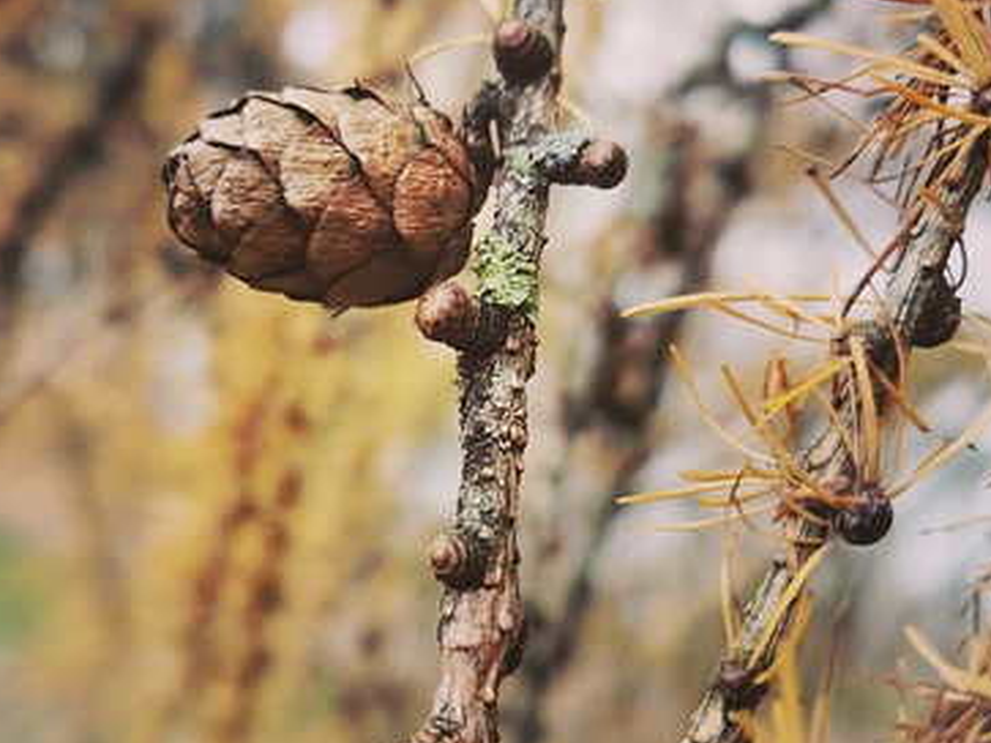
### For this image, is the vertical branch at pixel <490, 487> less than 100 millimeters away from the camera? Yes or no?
no

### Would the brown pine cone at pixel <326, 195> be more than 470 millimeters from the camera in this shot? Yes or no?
no

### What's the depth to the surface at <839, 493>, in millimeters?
203

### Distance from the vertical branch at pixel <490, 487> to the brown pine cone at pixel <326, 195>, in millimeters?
33

